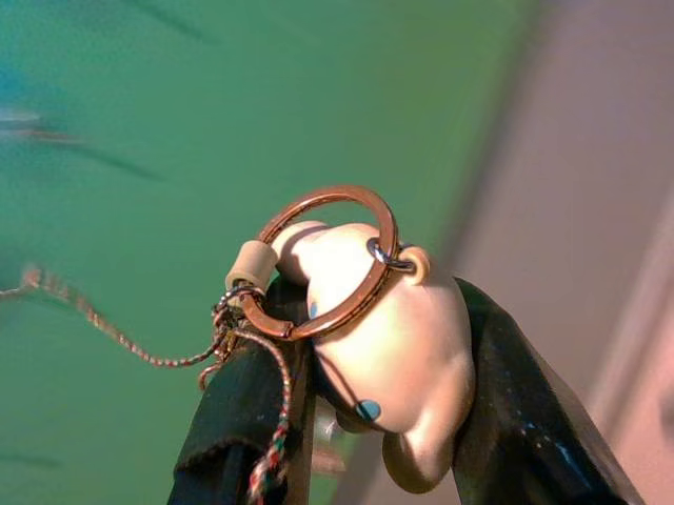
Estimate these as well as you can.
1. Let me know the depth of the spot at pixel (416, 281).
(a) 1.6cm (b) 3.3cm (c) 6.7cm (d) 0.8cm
(c)
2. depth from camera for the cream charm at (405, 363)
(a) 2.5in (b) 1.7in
(a)
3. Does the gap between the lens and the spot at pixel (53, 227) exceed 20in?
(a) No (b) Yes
(a)
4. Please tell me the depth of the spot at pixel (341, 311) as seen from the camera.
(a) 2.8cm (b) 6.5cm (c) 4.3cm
(b)
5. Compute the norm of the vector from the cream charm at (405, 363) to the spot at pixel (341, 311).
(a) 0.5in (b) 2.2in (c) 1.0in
(a)
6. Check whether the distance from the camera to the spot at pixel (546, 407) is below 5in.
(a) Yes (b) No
(a)
